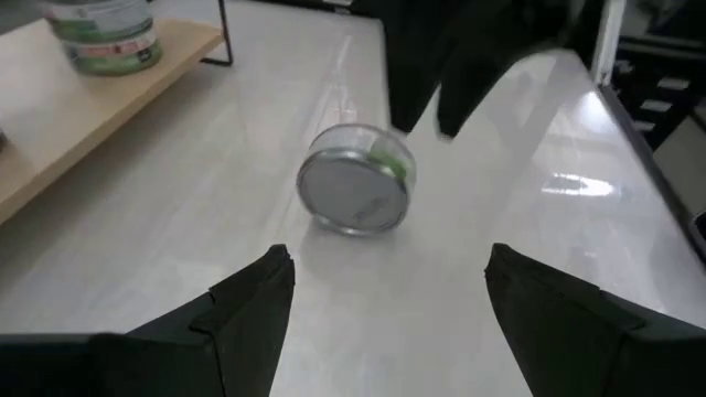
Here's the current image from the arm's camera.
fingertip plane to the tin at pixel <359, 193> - 14 cm
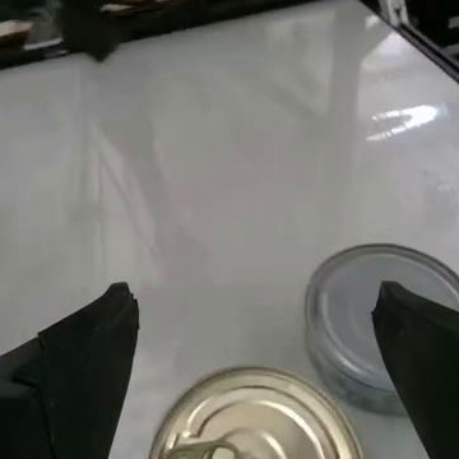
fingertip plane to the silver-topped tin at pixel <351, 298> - 10 cm
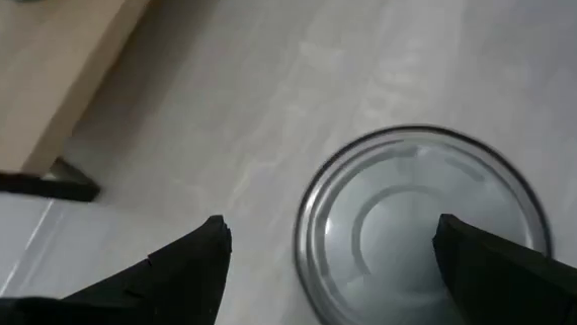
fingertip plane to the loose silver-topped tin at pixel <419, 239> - 1 cm
